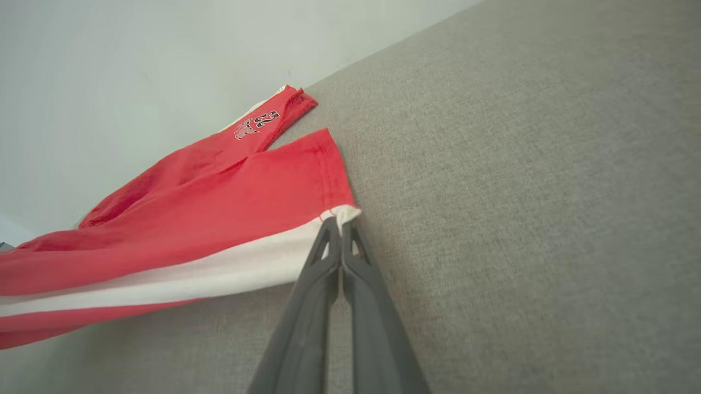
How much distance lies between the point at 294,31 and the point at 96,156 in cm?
60.8

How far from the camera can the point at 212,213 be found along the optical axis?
23.0 centimetres

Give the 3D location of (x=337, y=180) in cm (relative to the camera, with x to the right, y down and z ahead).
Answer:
(-1.1, -2.8, 19.7)

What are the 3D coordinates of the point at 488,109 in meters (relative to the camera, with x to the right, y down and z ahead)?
(0.092, -0.074, 0.179)

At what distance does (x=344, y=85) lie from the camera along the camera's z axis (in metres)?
0.306

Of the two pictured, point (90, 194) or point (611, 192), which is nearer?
point (611, 192)

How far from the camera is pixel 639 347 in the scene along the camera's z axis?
86 millimetres

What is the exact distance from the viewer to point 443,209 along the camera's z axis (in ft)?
0.488

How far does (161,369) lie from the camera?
0.170 metres

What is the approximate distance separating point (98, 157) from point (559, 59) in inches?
36.67

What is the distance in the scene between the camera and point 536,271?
11.4 centimetres

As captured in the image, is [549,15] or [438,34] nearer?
[549,15]

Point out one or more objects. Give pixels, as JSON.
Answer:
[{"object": "leg hem", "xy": [340, 222]}]

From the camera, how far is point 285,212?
7.76 inches

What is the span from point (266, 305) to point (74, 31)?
69.3 cm

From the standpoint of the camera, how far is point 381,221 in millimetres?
161

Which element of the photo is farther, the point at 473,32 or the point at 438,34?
the point at 438,34

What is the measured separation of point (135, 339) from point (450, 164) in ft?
0.850
